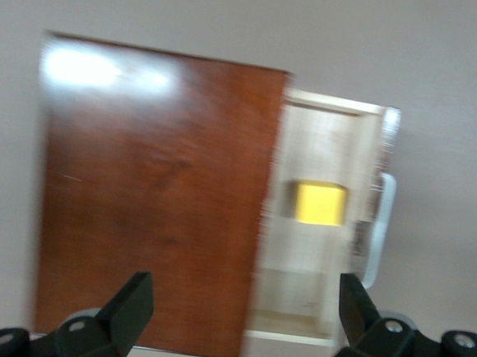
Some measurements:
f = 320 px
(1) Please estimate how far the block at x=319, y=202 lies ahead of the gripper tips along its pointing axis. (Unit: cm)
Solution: Something like 24.3 centimeters.
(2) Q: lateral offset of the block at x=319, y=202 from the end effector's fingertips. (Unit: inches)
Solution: Around 3.1 inches right.
